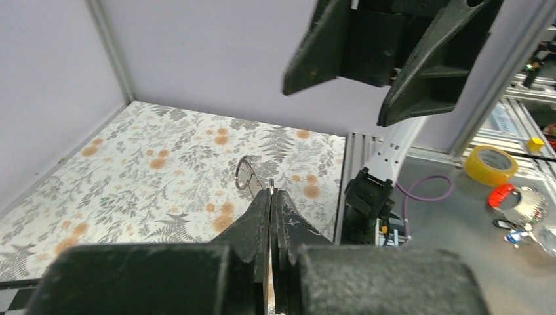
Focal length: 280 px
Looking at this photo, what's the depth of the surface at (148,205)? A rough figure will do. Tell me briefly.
About 637 mm from the camera.
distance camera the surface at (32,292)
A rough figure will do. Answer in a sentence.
It's roughly 477 mm from the lens.
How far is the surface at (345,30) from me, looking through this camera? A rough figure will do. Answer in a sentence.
It's 205 mm away.
